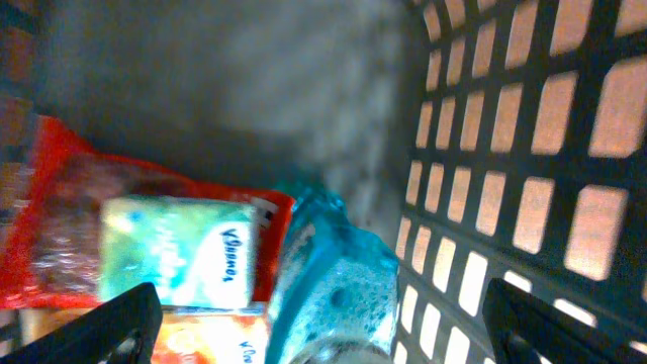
To keep a tool well away from the red snack packet at [62, 148], on which side of the translucent teal packet at [178, 242] should it wait, right or left in the image?
=> right
To move the view from the red snack packet at [62, 148] over to the translucent teal packet at [178, 242], should the camera pan left or right?
=> right
